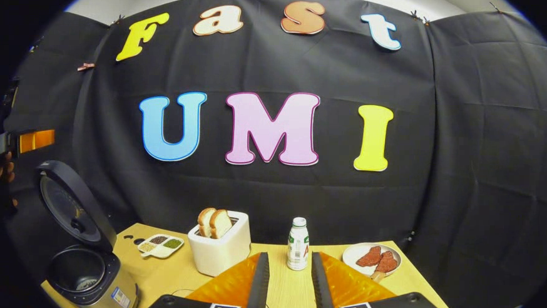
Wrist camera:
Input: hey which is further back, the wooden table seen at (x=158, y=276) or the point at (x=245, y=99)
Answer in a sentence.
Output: The point at (x=245, y=99) sits farther back.
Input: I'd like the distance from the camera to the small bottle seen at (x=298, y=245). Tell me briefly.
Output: 51.0 centimeters, roughly.
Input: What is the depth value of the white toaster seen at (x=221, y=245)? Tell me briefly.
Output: 45.6 centimeters, roughly.
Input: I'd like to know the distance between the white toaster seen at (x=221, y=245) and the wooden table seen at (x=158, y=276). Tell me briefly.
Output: Close to 27.1 centimeters.
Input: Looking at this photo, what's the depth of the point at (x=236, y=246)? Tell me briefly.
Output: About 52.5 centimeters from the camera.
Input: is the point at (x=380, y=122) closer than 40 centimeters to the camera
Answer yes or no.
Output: no
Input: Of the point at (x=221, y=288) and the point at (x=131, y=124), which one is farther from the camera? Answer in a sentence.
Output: The point at (x=131, y=124) is the more distant one.
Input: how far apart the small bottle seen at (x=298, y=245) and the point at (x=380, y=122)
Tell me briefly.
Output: Close to 63.3 centimeters.
